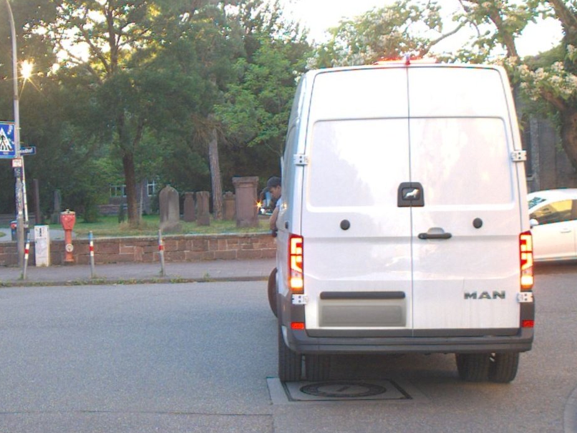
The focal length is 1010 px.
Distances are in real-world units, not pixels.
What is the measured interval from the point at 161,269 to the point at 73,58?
21.2 metres

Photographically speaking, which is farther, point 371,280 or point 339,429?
point 371,280

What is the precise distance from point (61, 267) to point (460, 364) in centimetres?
1565

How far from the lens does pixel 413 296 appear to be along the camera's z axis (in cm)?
778

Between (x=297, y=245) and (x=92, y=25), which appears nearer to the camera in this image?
(x=297, y=245)

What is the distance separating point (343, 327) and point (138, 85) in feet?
105

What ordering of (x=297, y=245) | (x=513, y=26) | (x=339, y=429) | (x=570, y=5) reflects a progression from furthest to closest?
(x=570, y=5) → (x=513, y=26) → (x=297, y=245) → (x=339, y=429)

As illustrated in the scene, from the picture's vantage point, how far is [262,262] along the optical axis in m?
23.3

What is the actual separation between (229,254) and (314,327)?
16.5 m

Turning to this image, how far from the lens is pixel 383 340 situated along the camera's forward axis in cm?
778

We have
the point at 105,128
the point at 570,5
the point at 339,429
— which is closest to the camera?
the point at 339,429

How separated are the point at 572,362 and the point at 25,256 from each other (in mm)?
13650

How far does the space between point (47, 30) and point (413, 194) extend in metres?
33.7

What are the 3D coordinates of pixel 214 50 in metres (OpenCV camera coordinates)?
(-3.40, -7.31, 46.41)

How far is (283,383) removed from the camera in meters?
8.86

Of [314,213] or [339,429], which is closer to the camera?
[339,429]

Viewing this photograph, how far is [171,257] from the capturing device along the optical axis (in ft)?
79.5

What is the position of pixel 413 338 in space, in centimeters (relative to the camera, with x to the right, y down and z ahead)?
(94, 88, 779)

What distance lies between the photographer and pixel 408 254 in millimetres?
7814

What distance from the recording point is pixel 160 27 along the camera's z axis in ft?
152

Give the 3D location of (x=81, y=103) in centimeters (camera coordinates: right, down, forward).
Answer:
(-853, -444, 4092)

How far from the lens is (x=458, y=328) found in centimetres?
780

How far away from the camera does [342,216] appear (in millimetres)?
7843
